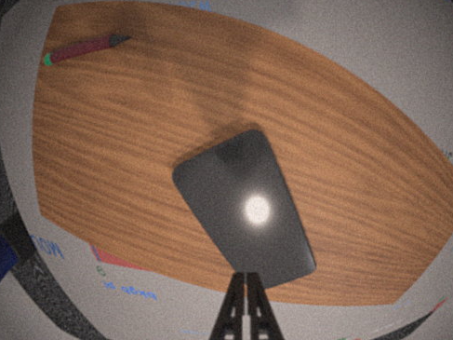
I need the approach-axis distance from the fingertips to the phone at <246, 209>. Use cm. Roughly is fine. About 6 cm
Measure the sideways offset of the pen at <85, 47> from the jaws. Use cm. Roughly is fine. Left by 11 cm
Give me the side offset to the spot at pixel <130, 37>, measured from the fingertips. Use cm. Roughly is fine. Left by 7 cm
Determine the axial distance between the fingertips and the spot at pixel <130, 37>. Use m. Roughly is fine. About 0.06 m
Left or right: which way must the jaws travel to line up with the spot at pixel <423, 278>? Right
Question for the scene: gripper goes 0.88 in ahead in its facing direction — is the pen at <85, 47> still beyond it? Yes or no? Yes
